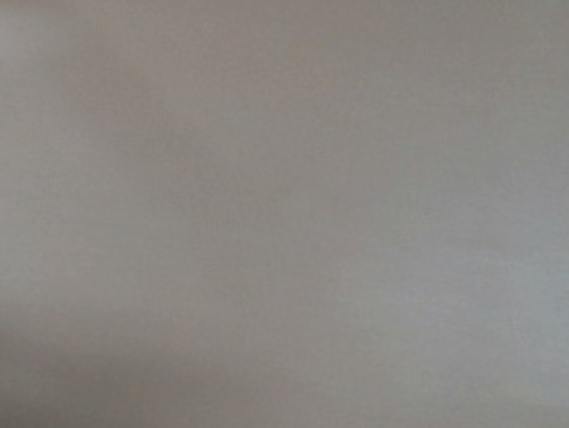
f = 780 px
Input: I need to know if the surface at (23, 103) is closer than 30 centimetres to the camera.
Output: No
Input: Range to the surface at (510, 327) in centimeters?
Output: 59.3
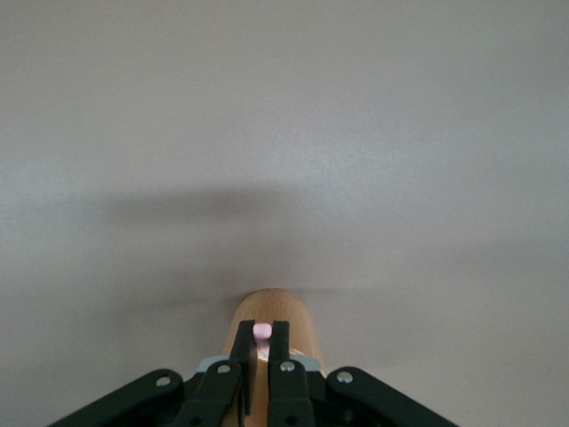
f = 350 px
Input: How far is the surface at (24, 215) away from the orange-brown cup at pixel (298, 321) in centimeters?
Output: 28.8
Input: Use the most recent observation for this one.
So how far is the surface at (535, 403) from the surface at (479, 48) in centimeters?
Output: 38.1
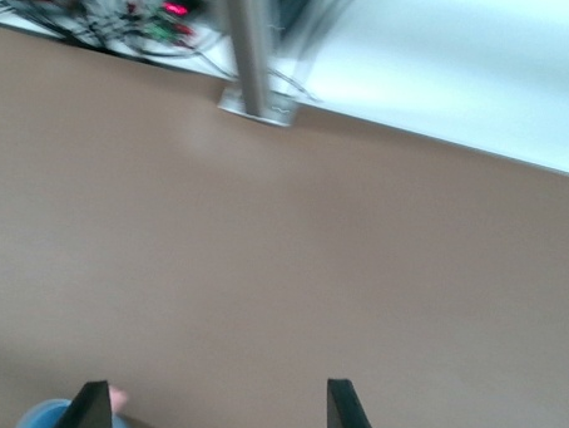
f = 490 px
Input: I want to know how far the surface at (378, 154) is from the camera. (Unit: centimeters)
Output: 58.1
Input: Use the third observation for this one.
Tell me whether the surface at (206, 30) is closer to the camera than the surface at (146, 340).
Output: No
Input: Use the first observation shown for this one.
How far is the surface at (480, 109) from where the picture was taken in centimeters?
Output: 61.7
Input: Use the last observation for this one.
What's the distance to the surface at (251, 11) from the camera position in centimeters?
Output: 42.4
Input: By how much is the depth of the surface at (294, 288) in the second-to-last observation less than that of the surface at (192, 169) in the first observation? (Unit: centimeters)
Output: 26.2
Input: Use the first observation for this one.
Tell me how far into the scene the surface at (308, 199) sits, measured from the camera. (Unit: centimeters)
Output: 61.1
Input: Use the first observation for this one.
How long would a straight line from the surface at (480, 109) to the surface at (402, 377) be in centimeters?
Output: 21.2
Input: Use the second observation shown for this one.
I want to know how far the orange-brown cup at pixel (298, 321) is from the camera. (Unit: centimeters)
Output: 29.8
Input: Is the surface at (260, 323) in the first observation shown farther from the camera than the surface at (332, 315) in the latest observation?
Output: Yes
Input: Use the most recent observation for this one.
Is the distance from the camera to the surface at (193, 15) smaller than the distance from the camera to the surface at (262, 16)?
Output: No
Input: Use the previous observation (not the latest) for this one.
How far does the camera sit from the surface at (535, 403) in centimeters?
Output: 37.1
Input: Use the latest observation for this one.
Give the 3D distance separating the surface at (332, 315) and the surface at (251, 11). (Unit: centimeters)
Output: 30.8
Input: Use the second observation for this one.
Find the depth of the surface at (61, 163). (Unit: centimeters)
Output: 33.5
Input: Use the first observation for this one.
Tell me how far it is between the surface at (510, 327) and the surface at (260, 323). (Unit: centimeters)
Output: 18.2
